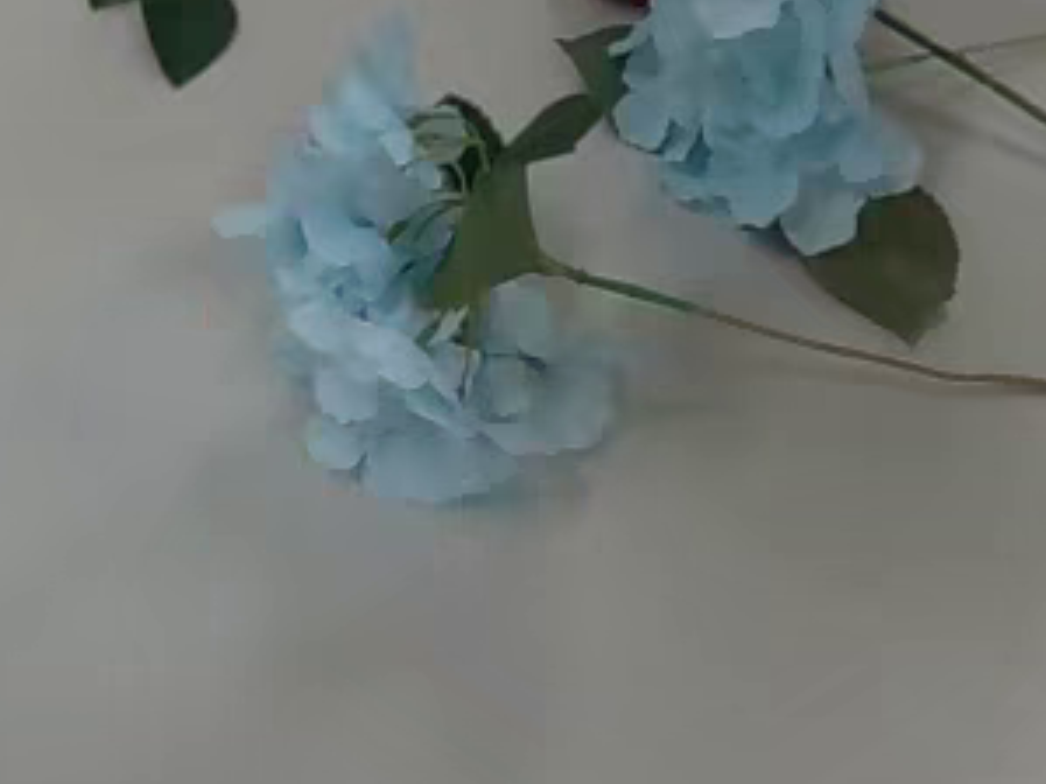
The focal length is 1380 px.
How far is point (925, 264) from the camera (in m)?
0.578
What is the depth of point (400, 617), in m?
0.435
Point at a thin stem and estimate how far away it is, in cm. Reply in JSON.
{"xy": [921, 40], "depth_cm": 67.7}
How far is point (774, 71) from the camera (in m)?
0.514
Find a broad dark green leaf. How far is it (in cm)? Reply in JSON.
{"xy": [904, 267], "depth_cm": 57.5}
